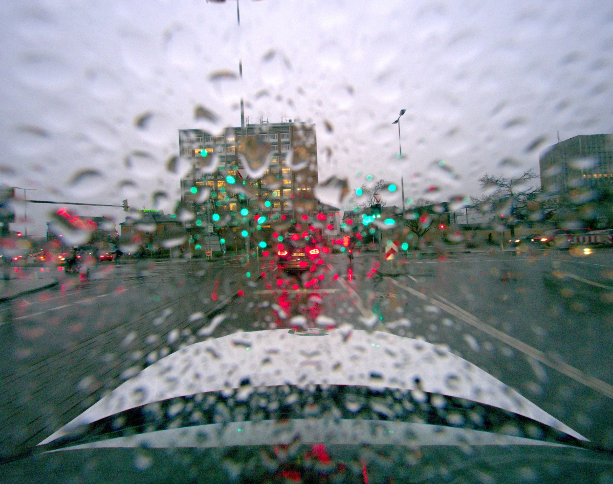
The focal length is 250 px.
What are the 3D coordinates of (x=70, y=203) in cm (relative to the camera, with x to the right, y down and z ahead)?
(-1849, -298, 1893)

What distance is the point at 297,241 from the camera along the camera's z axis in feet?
32.0

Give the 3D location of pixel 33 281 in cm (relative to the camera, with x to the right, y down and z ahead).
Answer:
(-1448, 207, 1291)

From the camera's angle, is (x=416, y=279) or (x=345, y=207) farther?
(x=345, y=207)

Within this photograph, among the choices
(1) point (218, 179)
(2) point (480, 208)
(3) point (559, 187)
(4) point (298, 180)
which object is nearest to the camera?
(1) point (218, 179)

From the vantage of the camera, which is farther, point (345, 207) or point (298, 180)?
point (345, 207)

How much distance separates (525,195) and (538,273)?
44445mm

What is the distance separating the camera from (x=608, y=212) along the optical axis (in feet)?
143

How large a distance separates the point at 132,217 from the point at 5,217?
129 feet

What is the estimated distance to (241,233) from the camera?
6319cm

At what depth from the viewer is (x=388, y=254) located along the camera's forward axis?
1027 cm

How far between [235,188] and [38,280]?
13225 millimetres

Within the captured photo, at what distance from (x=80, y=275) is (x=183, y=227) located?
200 feet

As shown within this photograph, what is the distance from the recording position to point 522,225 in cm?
5250

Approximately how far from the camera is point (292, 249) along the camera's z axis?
9.81 meters

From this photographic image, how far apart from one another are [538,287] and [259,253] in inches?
381

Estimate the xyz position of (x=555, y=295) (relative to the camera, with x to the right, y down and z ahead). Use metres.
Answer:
(6.22, 1.32, 6.23)

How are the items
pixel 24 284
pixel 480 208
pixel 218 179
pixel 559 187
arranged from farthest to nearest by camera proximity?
pixel 480 208
pixel 559 187
pixel 24 284
pixel 218 179

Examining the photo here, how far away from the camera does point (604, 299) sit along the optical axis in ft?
18.7

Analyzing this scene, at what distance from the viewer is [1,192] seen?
51.5 ft

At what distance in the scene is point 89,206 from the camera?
2020 cm

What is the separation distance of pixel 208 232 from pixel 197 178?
19.6 metres

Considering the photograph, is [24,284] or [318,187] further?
[318,187]
